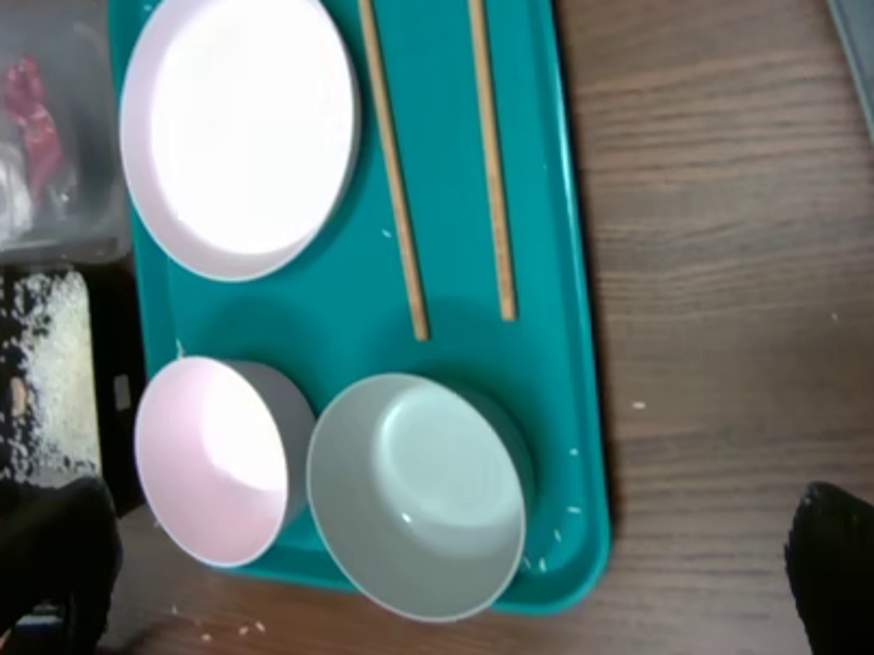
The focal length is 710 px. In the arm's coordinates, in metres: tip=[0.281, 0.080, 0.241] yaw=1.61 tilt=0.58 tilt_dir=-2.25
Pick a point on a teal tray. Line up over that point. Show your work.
Teal tray: at (314, 320)
Going straight down, the gripper lands at: (698, 306)
Error right in the picture ≈ -0.218 m
Error up in the picture ≈ -0.022 m
Picture right, in the arm's axes = (cos(yaw), sin(yaw)) = (cos(1.61), sin(1.61)) = (-0.039, 0.999)
Picture up, in the arm's axes = (-sin(yaw), cos(yaw)) = (-0.999, -0.039)
Move = error right * picture right + error up * picture up = -0.218 * (-0.039, 0.999) + (-0.022) * (-0.999, -0.039) = (0.030, -0.217) m
New position = tip + move = (0.281, 0.080) + (0.030, -0.217) = (0.311, -0.137) m
Length of the move = sqrt(0.030^2 + (-0.217)^2) = 0.219 m
Lined up before the move (within 0.02 m)? 0.219 >= 0.02, so no
